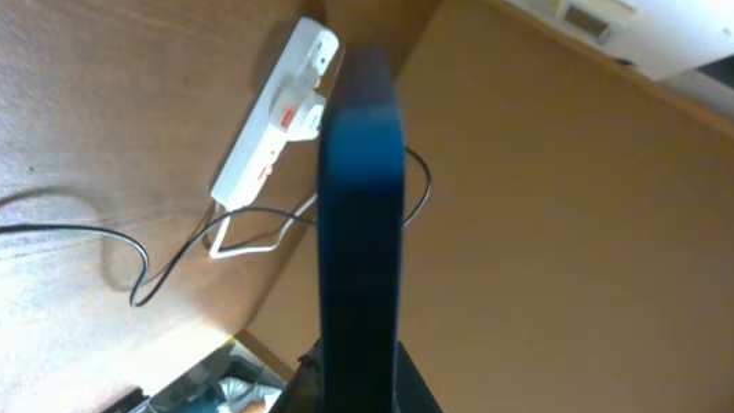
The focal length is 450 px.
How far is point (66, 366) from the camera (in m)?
0.420
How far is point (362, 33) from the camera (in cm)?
55.8
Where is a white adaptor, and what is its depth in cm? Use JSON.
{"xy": [282, 120], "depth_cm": 41.7}
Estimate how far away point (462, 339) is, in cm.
80.9
